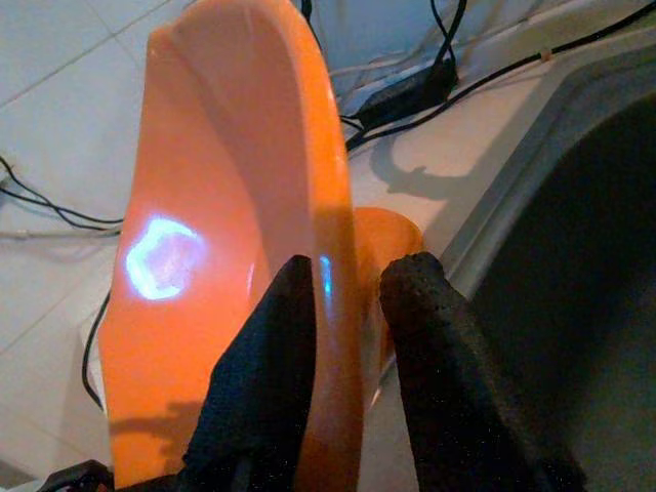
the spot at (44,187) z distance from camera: 62.6 cm
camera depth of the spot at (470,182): 33.5 cm
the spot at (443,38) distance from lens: 46.1 cm
